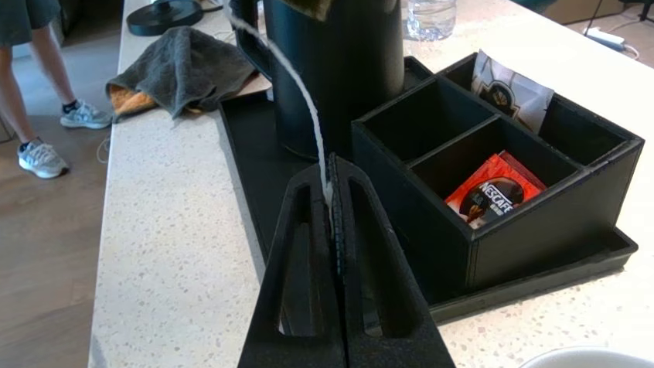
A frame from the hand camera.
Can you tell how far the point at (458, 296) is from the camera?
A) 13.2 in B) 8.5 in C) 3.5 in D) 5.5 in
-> A
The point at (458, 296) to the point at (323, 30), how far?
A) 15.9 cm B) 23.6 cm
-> B
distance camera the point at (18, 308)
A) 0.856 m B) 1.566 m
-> B
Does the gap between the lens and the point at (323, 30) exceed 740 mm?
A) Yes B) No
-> B
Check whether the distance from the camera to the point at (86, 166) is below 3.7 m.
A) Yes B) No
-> A
